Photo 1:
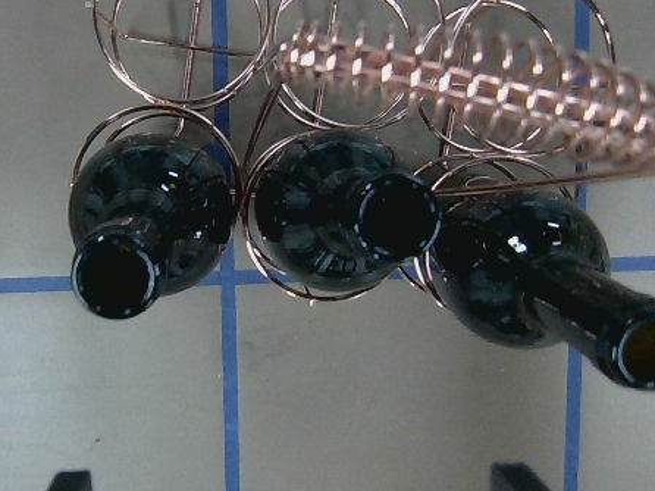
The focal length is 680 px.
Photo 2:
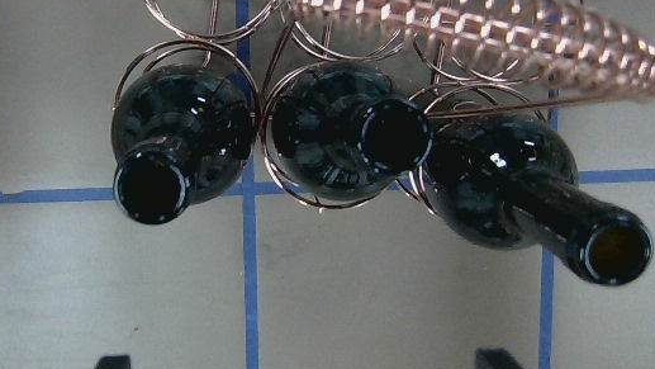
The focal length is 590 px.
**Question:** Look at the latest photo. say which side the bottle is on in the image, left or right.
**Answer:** left

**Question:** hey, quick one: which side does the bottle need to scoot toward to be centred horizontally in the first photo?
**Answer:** right

